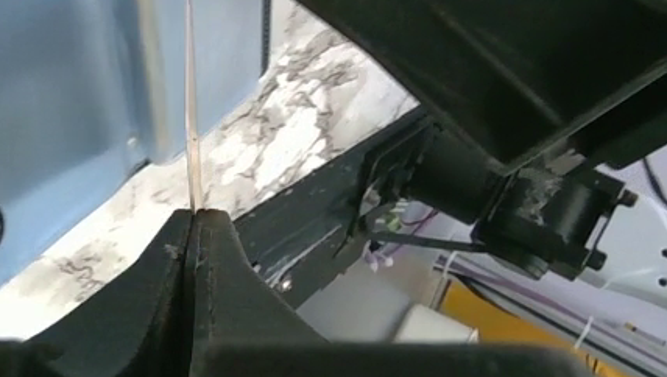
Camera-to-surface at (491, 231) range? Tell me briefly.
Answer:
It's 19.9 inches away.
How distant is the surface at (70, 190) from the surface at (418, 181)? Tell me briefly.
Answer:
About 14.4 inches.
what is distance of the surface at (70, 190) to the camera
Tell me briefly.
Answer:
Around 8.0 inches.
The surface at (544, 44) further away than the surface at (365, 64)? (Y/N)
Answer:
N
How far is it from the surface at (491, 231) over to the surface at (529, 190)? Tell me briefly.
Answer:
approx 1.5 inches
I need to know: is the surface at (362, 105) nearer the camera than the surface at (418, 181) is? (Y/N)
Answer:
Y
